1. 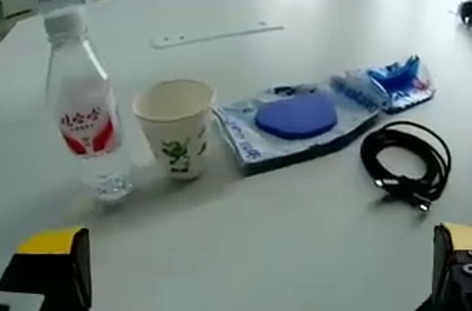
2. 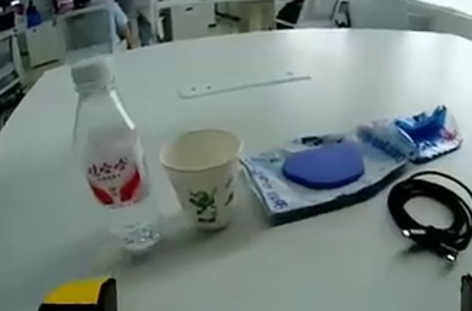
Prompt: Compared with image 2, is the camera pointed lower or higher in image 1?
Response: lower

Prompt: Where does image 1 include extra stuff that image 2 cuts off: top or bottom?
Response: bottom

